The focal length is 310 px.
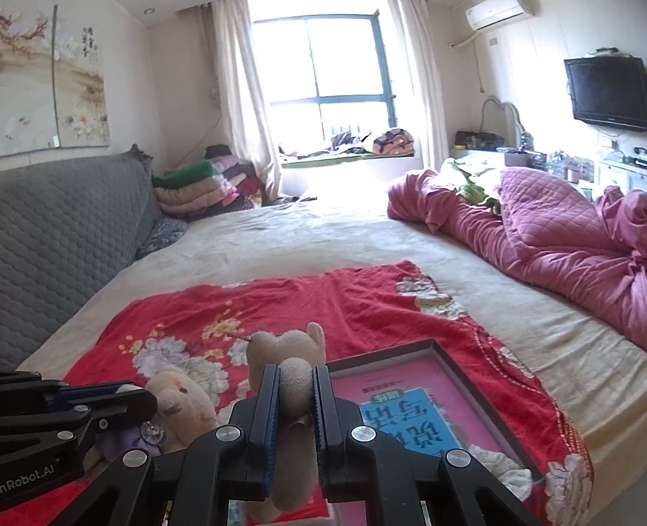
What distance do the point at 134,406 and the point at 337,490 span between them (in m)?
0.125

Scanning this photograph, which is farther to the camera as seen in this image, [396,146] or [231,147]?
[396,146]

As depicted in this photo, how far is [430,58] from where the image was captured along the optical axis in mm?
2558

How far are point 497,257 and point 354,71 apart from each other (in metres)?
3.523

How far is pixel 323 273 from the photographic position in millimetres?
868

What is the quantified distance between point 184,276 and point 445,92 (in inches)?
128.27

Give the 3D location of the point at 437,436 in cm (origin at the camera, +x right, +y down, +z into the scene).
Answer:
(15.2, 21.8, 32.9)

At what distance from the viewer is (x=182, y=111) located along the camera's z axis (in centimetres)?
258.9

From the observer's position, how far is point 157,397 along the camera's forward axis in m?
0.145

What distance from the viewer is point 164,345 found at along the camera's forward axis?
60.2 cm

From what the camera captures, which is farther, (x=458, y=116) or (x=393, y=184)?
(x=458, y=116)

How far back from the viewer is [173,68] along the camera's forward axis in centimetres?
243.1

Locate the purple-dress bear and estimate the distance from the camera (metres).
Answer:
[179,404], 0.146 metres

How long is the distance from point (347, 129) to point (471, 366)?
365.0 cm

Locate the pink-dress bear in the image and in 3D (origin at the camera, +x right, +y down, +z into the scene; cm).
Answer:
(288, 347), at (-1.7, 4.1, 14.3)

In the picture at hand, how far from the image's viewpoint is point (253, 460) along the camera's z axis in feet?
0.215

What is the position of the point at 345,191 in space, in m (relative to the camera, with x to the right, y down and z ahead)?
(0.233, -0.734, 3.090)

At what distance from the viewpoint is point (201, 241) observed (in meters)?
1.382

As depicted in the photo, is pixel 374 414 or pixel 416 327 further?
pixel 416 327
